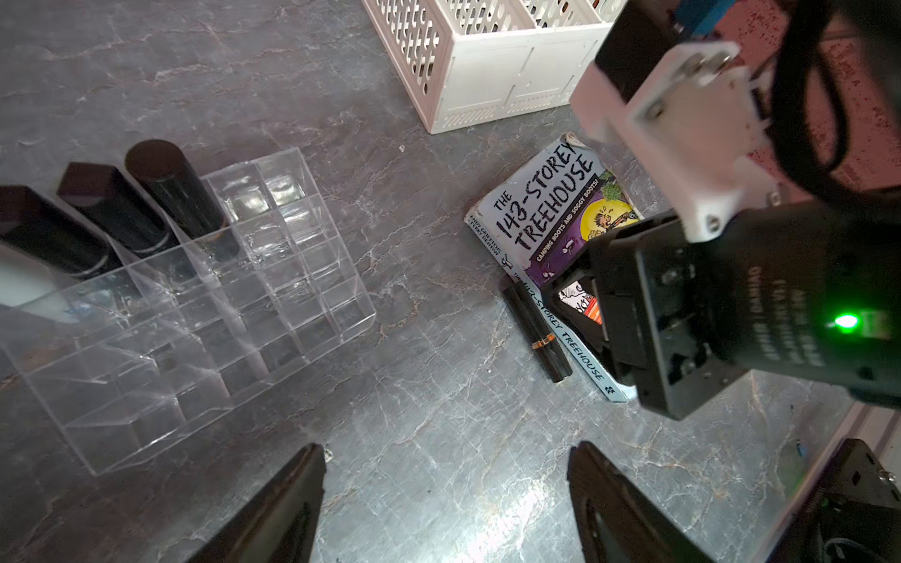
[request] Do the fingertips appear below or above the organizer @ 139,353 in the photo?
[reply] Below.
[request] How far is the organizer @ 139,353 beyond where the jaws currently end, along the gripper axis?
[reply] 9.0 cm.
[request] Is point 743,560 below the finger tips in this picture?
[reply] Yes.
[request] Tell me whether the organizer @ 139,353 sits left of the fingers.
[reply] Yes.
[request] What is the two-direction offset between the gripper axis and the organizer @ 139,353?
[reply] 18.6 cm left / 3.6 cm down.
